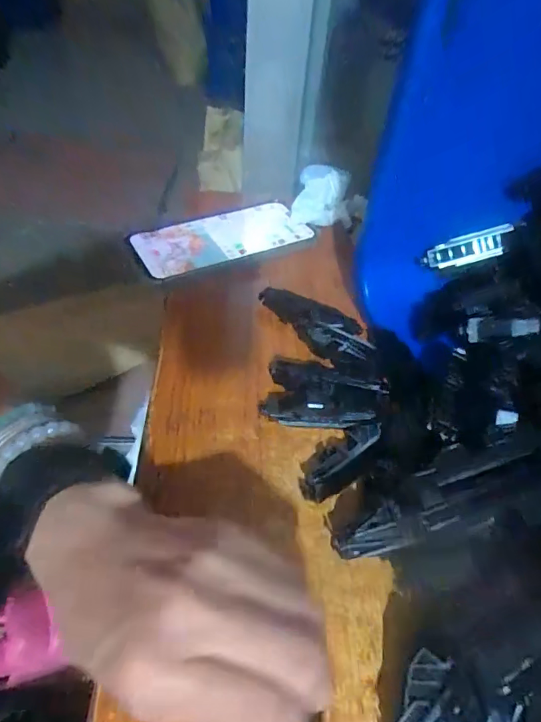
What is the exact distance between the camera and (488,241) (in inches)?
13.59

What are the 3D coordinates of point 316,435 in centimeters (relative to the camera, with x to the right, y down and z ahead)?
(2.9, 4.7, 28.8)

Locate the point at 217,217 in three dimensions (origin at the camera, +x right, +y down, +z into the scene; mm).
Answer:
(-51, -137, 442)

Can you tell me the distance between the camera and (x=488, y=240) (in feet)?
1.130

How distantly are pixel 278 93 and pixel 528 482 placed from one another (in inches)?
18.49

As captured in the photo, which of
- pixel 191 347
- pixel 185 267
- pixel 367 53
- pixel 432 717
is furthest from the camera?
pixel 367 53

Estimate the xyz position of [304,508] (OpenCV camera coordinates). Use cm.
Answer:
(1.8, 8.1, 25.3)

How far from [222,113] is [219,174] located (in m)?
0.081

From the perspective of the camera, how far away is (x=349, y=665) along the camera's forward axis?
0.668 ft

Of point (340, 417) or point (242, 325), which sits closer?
point (340, 417)

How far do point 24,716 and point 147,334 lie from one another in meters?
0.442

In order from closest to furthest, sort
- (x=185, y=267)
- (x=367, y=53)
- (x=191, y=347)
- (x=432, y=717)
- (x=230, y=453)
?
(x=432, y=717)
(x=230, y=453)
(x=191, y=347)
(x=185, y=267)
(x=367, y=53)

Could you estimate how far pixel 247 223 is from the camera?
1.433ft

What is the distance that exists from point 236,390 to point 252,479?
0.065 metres

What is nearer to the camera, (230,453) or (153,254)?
(230,453)

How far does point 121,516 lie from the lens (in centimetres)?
19.6

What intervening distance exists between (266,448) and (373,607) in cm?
10.1

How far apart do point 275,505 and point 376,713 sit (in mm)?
100

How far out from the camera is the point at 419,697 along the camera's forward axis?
0.594ft

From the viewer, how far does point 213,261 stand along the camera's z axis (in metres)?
0.397

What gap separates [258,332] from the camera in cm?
35.0

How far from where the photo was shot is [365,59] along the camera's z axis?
0.608 meters
